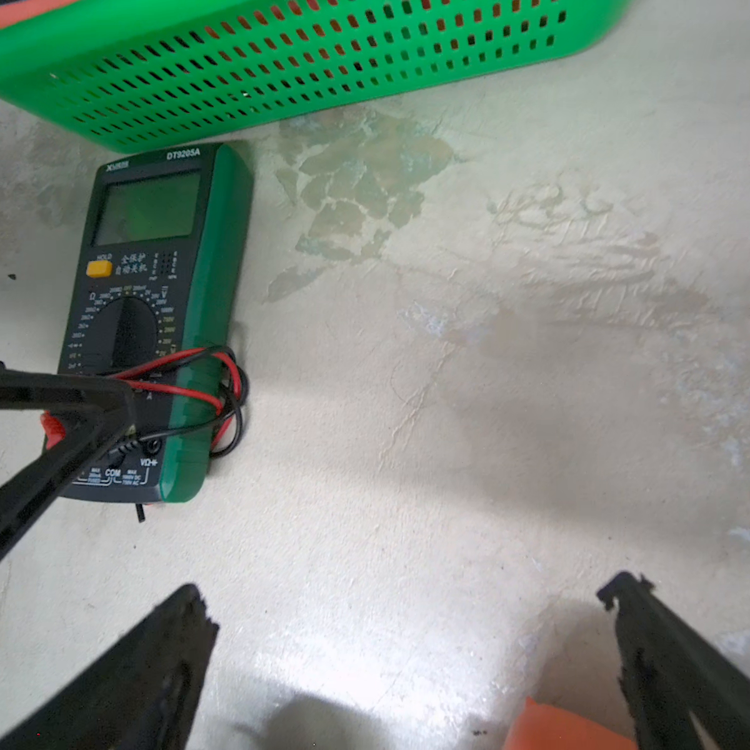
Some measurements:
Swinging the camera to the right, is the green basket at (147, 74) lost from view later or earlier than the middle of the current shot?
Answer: Earlier.
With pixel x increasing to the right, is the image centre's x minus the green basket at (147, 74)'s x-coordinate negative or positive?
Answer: Positive.
